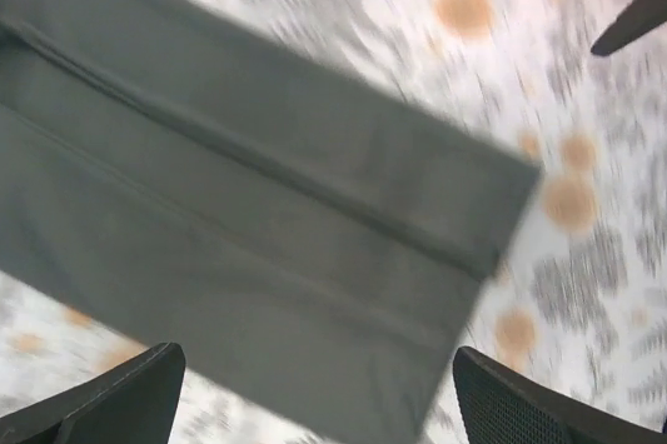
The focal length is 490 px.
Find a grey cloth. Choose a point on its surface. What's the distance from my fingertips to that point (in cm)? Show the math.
Where the fingertips would meet: pixel (314, 356), depth ≈ 14.9 cm
Grey cloth: pixel (205, 189), depth ≈ 33.6 cm
Forward = object depth − fingertip depth = 33.6 − 14.9 = 18.7 cm
Right of the fingertips ≈ -7.6 cm
Down from the fingertips ≈ -9.2 cm
Total distance = √(forward² + right² + down²) = √(18.7² + (-7.6)² + (-9.2)²) = 22.2 cm
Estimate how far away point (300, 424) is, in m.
0.310
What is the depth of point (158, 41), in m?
0.355
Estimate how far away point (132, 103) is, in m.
0.344
